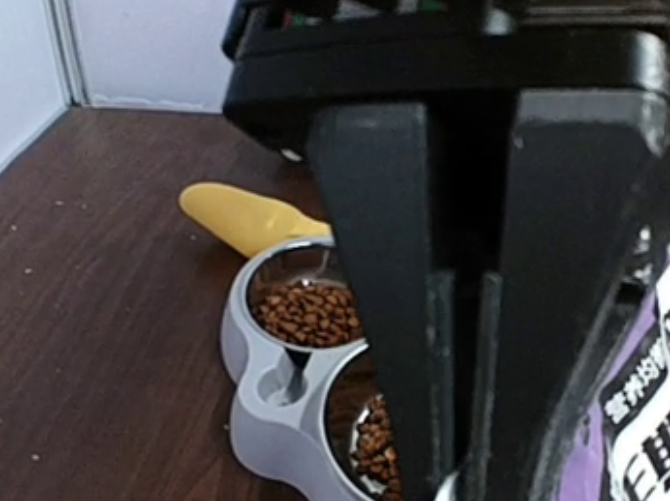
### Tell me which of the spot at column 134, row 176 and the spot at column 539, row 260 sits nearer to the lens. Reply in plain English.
The spot at column 539, row 260, I think.

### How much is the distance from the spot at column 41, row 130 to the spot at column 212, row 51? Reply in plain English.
The distance is about 261mm.

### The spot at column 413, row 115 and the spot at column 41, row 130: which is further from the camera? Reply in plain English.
That would be the spot at column 41, row 130.

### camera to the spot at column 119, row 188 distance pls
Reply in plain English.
The depth is 711mm.

